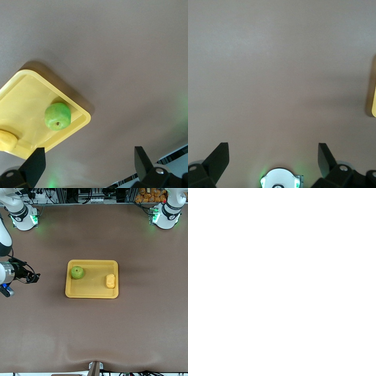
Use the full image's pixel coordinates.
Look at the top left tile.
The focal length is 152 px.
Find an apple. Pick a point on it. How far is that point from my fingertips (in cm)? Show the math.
Where the fingertips would meet: at (90, 149), depth ≈ 16.4 cm
Apple: at (57, 116), depth ≈ 42.1 cm
Ahead = object depth - fingertip depth = 42.1 - 16.4 = 25.7 cm
Right of the fingertips ≈ -10.8 cm
Down from the fingertips ≈ 0.1 cm
Straight-line distance = √(ahead² + right² + down²) = √(25.7² + (-10.8)² + 0.1²) = 27.9 cm
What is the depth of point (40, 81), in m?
0.421
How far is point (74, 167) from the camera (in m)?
0.725
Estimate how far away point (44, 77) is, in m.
0.419
